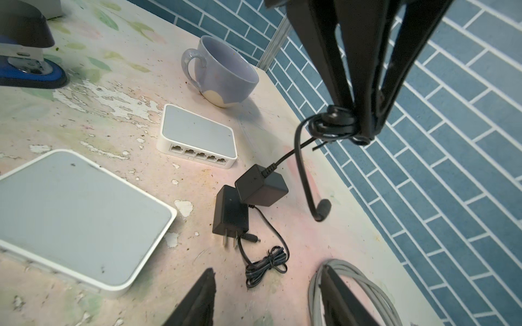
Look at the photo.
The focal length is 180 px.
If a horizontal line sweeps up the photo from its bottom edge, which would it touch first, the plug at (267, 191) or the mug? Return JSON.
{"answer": "the plug"}
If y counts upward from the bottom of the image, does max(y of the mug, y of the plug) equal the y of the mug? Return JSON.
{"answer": "yes"}
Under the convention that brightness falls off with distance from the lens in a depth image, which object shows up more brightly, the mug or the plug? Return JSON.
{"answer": "the plug"}
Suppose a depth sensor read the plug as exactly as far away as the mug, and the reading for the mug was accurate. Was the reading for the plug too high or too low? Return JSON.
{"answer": "too high"}
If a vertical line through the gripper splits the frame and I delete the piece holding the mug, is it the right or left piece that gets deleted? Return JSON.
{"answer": "left"}
